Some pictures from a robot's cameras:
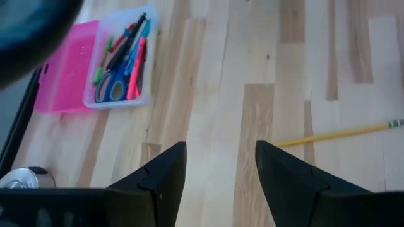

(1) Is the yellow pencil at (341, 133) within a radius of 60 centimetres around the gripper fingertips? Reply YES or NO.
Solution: YES
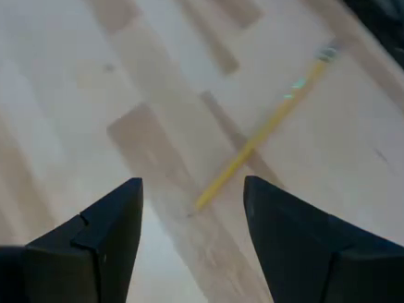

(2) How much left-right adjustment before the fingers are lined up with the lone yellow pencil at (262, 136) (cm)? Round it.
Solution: 7 centimetres right
